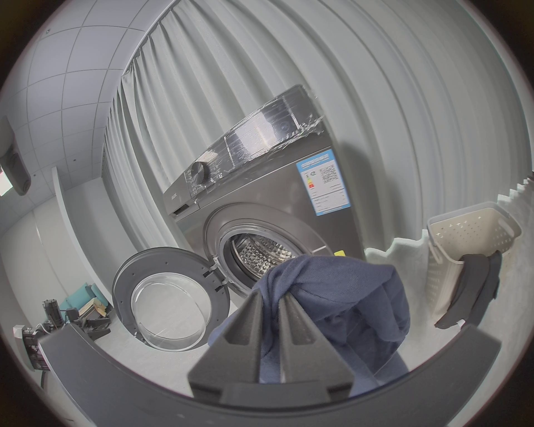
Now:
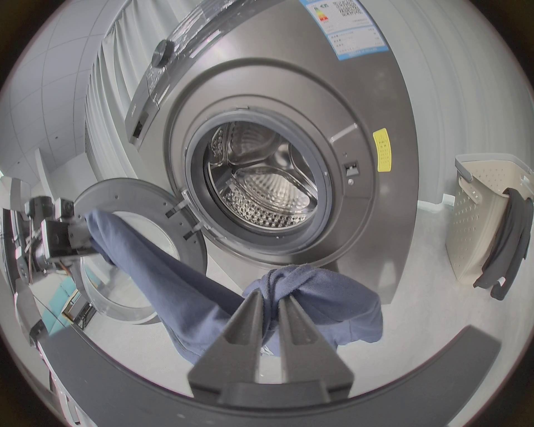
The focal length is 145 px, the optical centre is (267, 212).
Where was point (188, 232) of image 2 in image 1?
[218, 286]
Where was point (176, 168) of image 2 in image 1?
[210, 243]
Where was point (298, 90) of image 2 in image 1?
[292, 226]
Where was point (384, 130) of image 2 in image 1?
[342, 251]
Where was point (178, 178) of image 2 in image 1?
[211, 249]
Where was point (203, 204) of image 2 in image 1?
[230, 268]
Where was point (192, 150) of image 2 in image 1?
[225, 240]
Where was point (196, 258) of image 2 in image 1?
[223, 304]
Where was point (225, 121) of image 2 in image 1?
[249, 232]
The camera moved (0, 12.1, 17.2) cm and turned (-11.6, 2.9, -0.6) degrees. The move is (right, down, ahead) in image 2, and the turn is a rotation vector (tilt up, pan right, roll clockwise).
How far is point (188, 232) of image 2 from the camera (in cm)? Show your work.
Match in image 1: (218, 286)
Lens distortion: too large to triangulate
Estimated depth: about 36.0 cm
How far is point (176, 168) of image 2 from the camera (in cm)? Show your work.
Match in image 1: (210, 243)
Lens distortion: too large to triangulate
Estimated depth: about 31.8 cm
